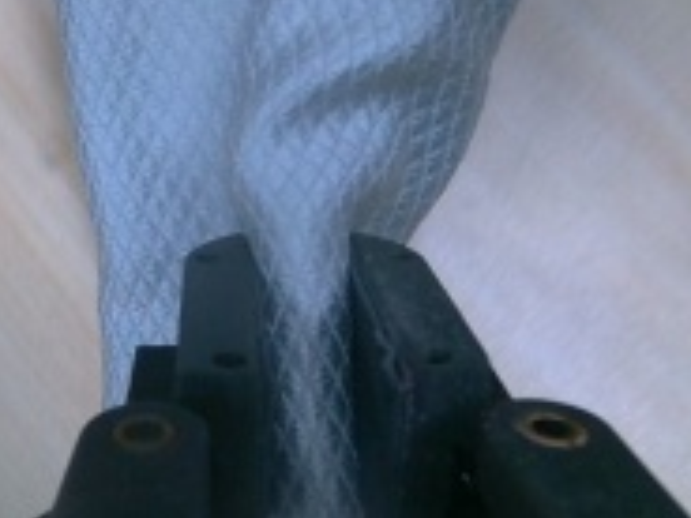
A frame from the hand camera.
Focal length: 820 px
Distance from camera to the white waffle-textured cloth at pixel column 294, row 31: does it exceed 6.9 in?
no

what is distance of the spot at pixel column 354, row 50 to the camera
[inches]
3.3 in

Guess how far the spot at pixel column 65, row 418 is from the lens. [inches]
4.9 in

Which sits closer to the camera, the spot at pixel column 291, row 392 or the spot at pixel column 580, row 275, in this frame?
the spot at pixel column 291, row 392

